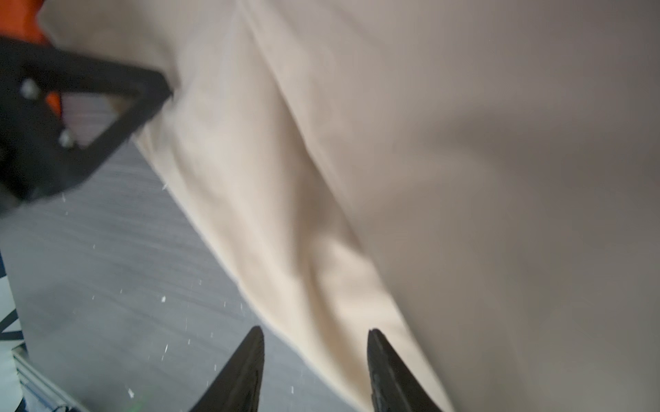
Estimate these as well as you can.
Q1. Please tell me the depth of the spot at pixel (245, 238) as seen from the camera. (Unit: cm)
A1. ~16.4 cm

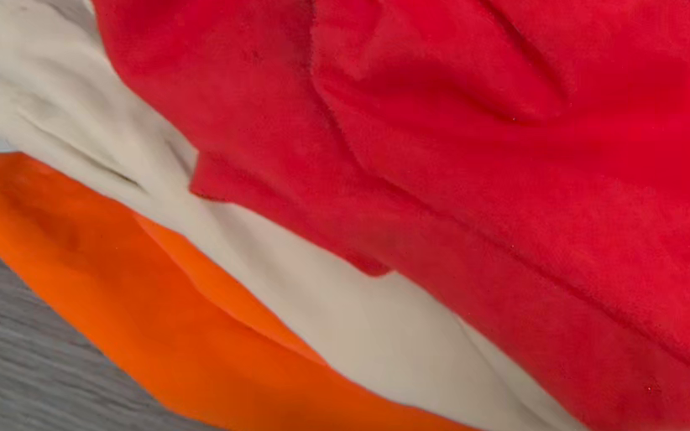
Q2. Please tell me the depth of the spot at pixel (550, 51) as seen from the camera. (Unit: cm)
A2. ~8.3 cm

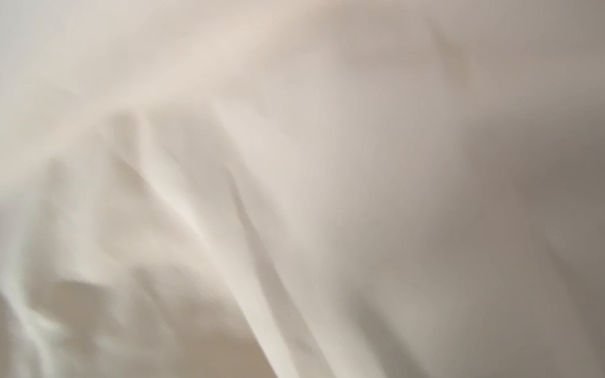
Q3. Please tell me the depth of the spot at pixel (457, 47) as seen from the camera. (Unit: cm)
A3. ~12.5 cm

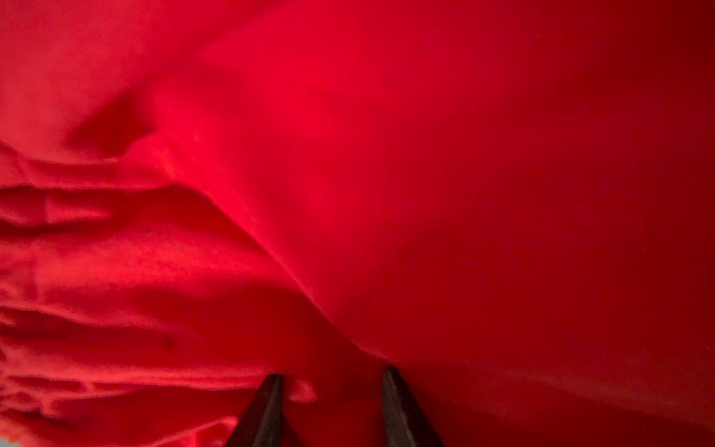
Q4. Please tell me the depth of the spot at pixel (87, 351) as seen from the camera. (Unit: cm)
A4. ~8.6 cm

